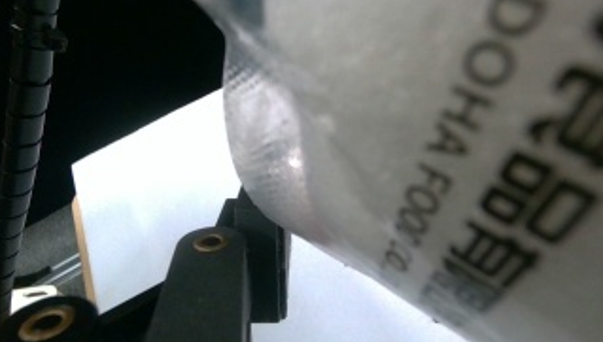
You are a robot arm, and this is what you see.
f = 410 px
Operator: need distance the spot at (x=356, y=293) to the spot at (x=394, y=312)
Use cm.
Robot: 2.3 cm
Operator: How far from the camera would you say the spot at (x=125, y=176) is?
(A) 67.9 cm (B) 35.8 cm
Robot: B
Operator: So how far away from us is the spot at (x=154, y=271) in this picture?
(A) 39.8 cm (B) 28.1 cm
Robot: B
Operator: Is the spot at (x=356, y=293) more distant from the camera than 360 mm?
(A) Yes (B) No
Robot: B
